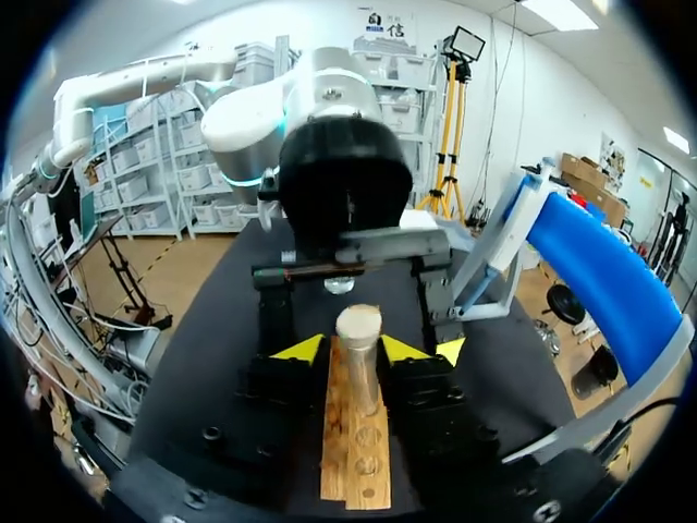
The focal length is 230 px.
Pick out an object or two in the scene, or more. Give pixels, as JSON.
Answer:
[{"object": "clear glass test tube", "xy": [364, 382]}]

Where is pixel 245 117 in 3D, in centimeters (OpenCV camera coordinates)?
(-11.0, -14.1, 18.5)

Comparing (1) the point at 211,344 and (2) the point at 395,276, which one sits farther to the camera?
(2) the point at 395,276

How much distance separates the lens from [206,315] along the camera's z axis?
14.26 inches

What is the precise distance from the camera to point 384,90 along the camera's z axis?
1.56 m

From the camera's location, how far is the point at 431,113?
5.340 ft

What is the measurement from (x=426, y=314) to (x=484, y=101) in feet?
8.51

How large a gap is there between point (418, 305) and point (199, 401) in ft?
1.32

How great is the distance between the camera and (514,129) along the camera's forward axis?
182.0cm

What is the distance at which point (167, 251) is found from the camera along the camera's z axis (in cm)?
186.3

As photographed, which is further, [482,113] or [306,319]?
[482,113]

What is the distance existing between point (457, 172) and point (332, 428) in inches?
99.09

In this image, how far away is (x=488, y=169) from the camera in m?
2.13

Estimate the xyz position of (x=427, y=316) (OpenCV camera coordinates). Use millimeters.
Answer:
(47, 39, 137)

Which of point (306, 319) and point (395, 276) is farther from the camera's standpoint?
point (395, 276)

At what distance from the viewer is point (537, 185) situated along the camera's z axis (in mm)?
171

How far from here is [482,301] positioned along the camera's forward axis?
0.40m

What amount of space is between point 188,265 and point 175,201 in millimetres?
944
